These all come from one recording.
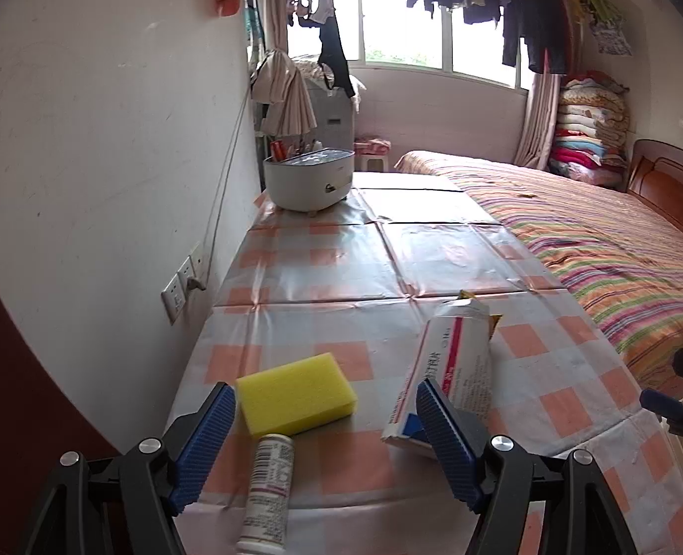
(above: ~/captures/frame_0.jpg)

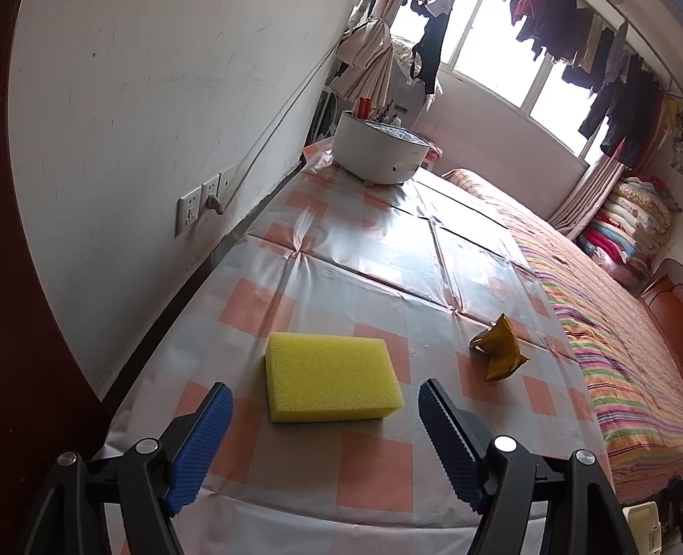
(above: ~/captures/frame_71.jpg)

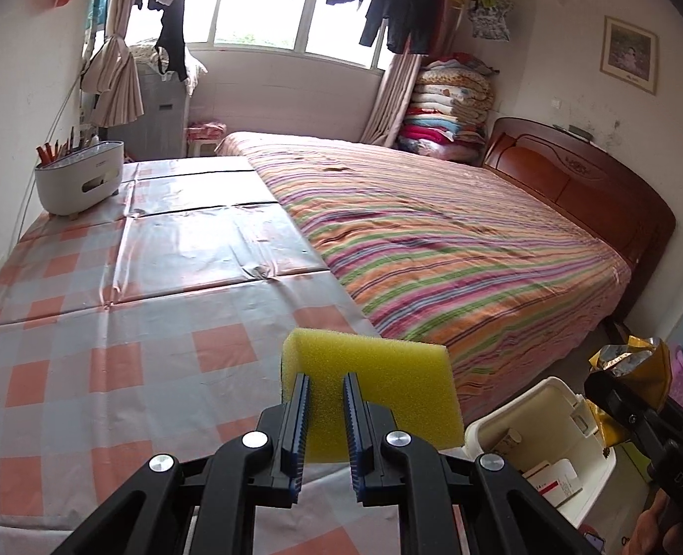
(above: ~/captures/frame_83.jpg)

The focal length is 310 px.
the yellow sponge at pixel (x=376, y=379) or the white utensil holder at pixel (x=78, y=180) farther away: The white utensil holder.
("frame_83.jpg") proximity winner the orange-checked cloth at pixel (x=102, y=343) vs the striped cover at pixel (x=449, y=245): The orange-checked cloth.
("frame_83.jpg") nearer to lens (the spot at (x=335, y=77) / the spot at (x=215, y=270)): The spot at (x=215, y=270).
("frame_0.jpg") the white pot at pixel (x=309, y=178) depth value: 58.7 cm.
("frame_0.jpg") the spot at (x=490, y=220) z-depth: 65.6 cm.
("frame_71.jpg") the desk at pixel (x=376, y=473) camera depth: 17.3 cm.
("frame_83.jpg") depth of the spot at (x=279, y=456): 7.0 cm.
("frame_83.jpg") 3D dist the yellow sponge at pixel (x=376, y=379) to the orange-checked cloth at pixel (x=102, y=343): 27.7 cm.
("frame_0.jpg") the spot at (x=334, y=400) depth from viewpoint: 22.8 cm.
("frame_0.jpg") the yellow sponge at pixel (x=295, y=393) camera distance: 23.2 cm.
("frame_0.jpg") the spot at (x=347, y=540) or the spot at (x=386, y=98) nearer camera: The spot at (x=347, y=540).
